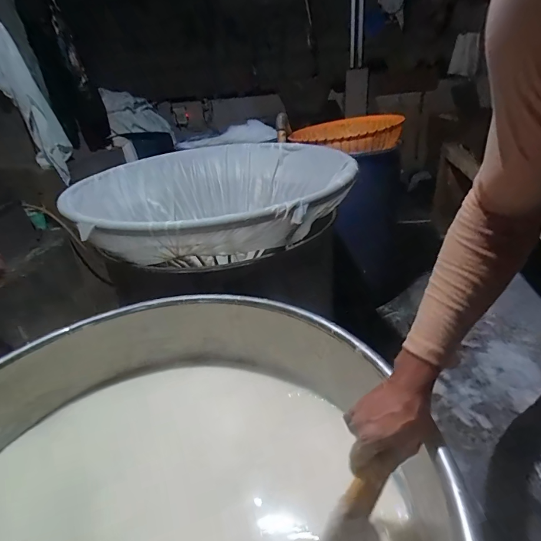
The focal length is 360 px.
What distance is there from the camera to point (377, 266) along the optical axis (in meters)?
2.57

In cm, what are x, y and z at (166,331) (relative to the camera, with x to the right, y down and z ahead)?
(-23.8, 13.9, 82.0)

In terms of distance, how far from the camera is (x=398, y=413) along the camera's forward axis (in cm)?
42.0

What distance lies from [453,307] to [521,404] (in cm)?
137.9

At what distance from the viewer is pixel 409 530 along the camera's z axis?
0.51 m

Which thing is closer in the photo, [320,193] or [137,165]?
[320,193]

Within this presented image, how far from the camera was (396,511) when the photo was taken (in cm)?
55.2

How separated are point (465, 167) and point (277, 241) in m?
1.81

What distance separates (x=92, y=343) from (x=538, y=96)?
820 millimetres

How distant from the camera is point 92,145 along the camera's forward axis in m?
2.19

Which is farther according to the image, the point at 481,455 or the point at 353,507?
the point at 481,455

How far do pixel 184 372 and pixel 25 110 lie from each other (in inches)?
65.96

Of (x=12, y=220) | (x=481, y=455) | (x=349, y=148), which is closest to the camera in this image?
(x=481, y=455)

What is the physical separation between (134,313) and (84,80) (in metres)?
1.84

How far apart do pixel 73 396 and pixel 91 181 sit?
0.71 metres

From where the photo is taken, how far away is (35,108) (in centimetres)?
177.2

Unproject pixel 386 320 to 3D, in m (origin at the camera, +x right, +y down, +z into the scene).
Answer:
(0.653, 0.280, 2.012)

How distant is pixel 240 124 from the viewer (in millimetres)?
2033

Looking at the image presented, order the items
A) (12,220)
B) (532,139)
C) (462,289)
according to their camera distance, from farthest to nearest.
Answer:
(12,220)
(462,289)
(532,139)

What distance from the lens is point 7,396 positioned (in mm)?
677

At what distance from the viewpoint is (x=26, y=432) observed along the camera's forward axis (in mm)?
705

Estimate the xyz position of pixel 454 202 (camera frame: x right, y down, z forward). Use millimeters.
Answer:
(1278, -472, 2488)

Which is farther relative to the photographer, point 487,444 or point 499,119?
point 487,444
